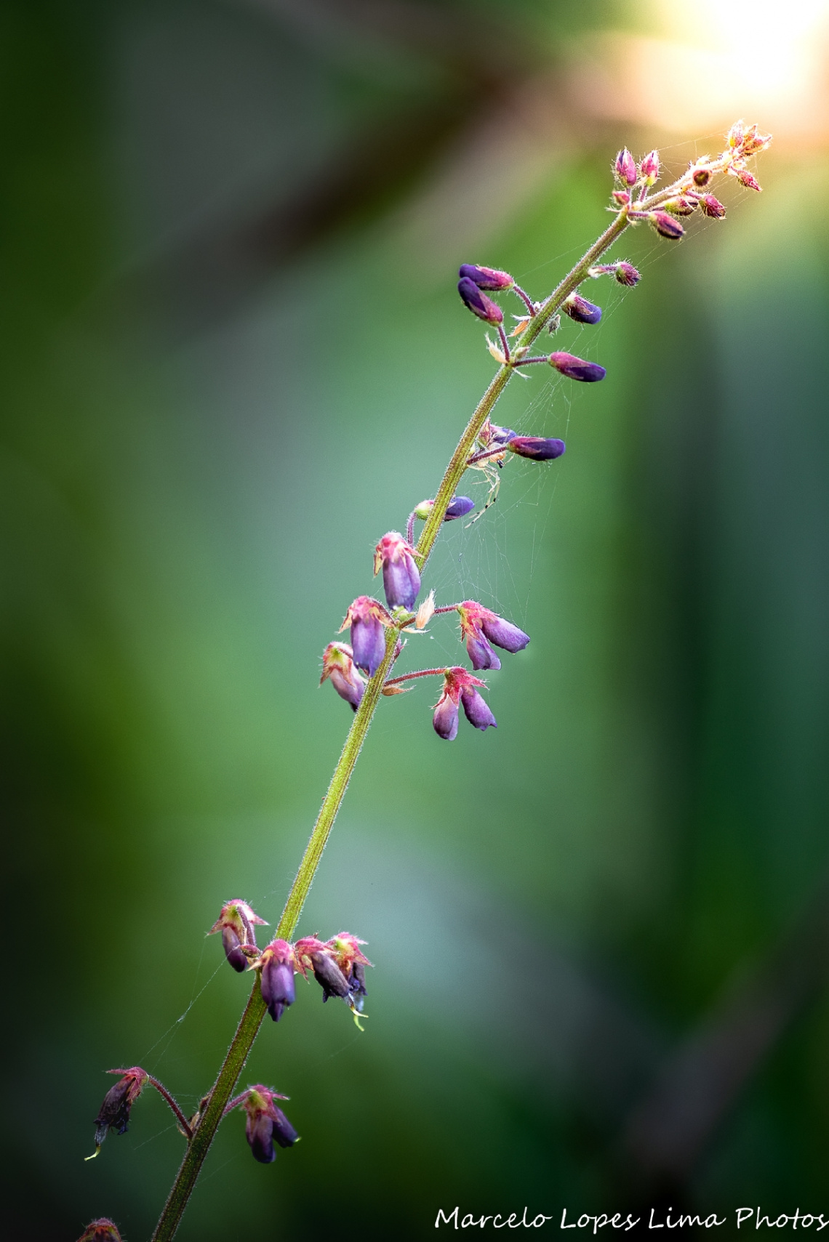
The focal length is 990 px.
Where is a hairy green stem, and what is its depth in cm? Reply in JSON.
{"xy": [362, 728], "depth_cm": 9.1}
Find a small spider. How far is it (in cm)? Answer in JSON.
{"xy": [490, 462], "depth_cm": 10.2}
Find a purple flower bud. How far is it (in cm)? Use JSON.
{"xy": [367, 632], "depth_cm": 9.3}
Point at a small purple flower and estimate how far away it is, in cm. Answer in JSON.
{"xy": [119, 1103], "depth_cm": 10.1}
